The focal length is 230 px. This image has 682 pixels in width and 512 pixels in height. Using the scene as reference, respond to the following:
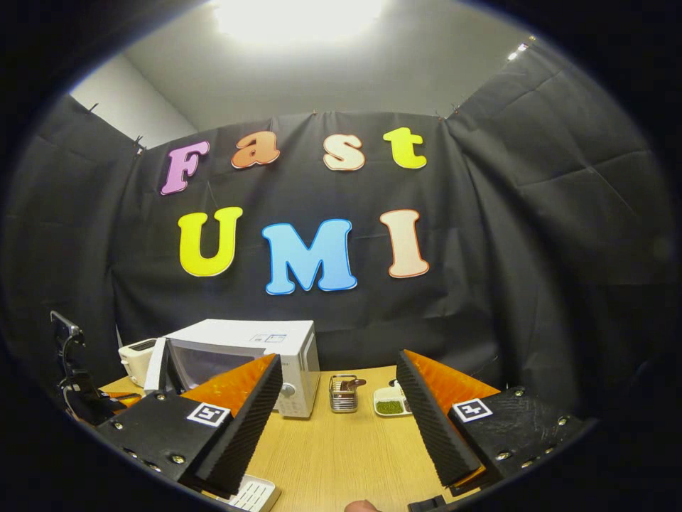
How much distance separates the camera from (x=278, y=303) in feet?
2.695

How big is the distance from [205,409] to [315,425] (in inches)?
20.59

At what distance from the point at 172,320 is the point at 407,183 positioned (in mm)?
1261

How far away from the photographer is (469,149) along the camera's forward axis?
2.720ft

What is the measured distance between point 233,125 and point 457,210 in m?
1.226

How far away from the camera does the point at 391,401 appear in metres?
0.477

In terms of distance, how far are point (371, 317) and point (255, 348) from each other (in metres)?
0.486

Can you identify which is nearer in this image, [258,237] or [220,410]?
[220,410]

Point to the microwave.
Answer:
(250, 355)

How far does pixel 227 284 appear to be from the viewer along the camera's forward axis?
32.18 inches

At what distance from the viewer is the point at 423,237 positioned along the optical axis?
88.1 cm

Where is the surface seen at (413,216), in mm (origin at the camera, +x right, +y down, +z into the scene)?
(302, -186, 893)

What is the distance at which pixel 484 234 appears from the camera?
81.4 centimetres

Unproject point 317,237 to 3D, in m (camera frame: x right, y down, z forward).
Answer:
(-0.089, -0.079, 0.867)

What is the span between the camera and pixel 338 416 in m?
0.442

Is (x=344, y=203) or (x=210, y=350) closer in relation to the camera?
(x=210, y=350)

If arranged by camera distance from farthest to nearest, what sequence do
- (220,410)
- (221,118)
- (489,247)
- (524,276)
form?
(221,118)
(489,247)
(524,276)
(220,410)

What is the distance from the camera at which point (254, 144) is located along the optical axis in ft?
3.007
